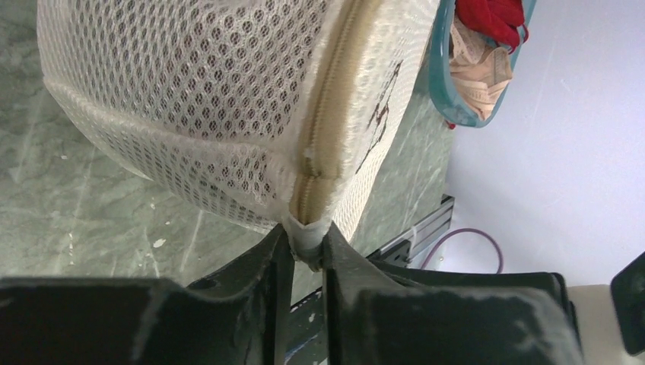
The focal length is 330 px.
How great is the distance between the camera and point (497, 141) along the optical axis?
0.58 metres

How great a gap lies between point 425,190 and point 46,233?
50.4 cm

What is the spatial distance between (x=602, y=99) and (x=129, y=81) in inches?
23.44

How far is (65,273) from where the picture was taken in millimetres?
192

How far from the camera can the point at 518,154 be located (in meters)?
0.56

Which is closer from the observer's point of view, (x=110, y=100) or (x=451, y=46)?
(x=110, y=100)

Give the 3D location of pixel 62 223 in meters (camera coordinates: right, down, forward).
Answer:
(-0.147, 0.022, 0.184)

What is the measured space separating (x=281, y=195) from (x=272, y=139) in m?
0.02

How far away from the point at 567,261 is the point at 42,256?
68.3 cm

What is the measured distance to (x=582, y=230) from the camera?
0.52 m

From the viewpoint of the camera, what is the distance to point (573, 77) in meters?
0.48

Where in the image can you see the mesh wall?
(190, 91)

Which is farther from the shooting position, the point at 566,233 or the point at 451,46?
the point at 566,233

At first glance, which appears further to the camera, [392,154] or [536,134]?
[536,134]

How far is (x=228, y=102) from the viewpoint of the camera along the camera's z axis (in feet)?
0.37

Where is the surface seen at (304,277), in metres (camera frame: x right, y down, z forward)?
(-0.019, 0.105, 0.370)

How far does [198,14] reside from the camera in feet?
0.35

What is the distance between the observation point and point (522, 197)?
0.57 metres
